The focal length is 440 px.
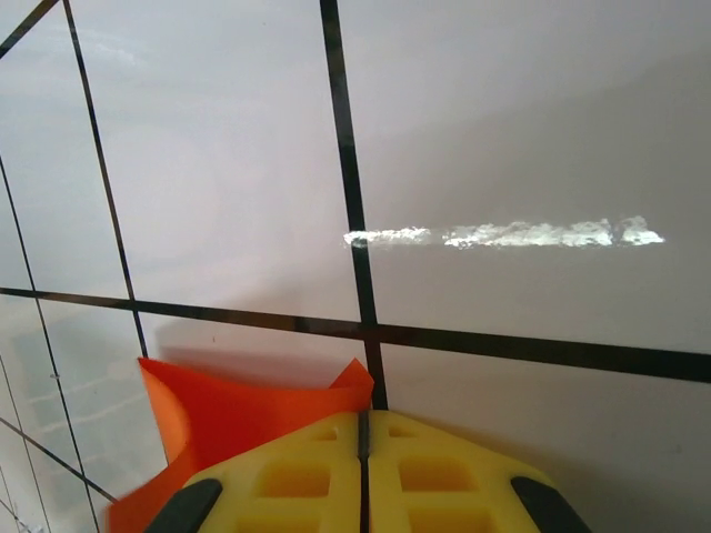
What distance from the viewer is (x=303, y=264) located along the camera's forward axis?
0.096m

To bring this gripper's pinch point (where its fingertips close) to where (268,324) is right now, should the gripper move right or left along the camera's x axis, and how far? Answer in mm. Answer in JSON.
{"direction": "left", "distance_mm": 23}

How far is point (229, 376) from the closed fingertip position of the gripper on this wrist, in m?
0.048

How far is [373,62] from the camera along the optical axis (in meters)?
0.075

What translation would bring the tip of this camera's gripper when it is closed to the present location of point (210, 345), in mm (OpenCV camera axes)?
(-43, -13, 32)

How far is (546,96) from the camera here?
60mm

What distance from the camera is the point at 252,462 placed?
6.8 centimetres

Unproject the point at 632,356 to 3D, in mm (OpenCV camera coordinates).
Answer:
(39, 12, 61)

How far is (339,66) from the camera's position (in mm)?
79

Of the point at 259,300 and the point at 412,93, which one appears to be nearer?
the point at 412,93

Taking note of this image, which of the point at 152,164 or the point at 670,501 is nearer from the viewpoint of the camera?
the point at 670,501

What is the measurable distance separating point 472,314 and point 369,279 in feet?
0.070

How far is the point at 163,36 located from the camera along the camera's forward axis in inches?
4.24

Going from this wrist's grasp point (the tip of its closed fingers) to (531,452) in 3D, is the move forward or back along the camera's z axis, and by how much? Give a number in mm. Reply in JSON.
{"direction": "back", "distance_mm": 20}

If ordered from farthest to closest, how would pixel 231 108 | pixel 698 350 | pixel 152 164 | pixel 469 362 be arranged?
pixel 152 164, pixel 231 108, pixel 469 362, pixel 698 350

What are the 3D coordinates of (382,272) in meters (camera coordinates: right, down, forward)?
(0.005, 0.000, 0.083)

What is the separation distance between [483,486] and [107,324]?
0.155 metres

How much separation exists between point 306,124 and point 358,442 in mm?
60

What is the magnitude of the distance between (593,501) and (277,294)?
73 mm

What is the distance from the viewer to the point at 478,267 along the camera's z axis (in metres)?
0.072

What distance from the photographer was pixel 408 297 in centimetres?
8.1

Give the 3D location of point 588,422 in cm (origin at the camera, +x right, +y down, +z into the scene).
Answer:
(3.6, 2.3, 6.6)

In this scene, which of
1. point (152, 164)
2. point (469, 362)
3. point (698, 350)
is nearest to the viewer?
point (698, 350)

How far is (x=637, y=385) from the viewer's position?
61 millimetres

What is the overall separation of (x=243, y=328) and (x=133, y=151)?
0.206 feet

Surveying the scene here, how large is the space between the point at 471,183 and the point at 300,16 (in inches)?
1.82

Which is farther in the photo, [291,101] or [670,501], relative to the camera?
[291,101]
